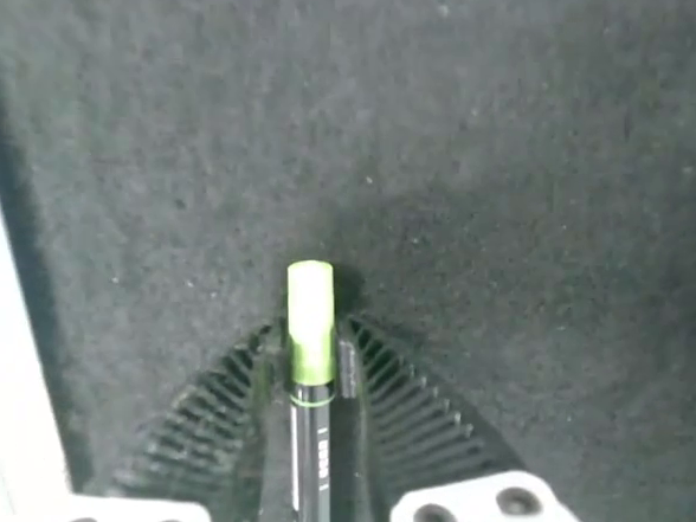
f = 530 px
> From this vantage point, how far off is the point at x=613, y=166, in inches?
about 4.6 in
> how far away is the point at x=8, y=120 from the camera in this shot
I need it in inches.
about 4.6 in
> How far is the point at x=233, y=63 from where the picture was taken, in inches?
about 4.5 in
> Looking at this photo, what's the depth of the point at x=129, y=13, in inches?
about 4.4 in
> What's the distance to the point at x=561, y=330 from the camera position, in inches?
about 5.0 in
